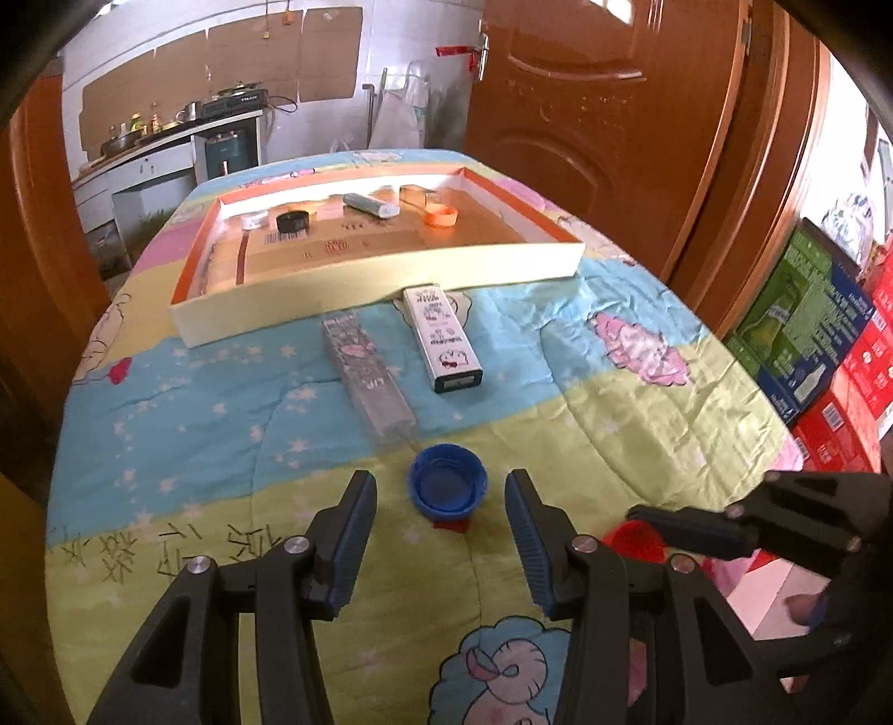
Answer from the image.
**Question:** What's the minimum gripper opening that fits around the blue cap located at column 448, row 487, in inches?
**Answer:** roughly 1.2 inches

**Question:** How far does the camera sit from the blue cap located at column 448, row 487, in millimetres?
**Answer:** roughly 134 millimetres

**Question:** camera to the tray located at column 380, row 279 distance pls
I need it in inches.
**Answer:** roughly 7.8 inches

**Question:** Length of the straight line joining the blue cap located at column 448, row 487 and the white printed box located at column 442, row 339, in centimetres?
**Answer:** roughly 8.1 centimetres

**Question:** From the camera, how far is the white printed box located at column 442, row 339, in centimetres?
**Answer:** roughly 18.1 centimetres

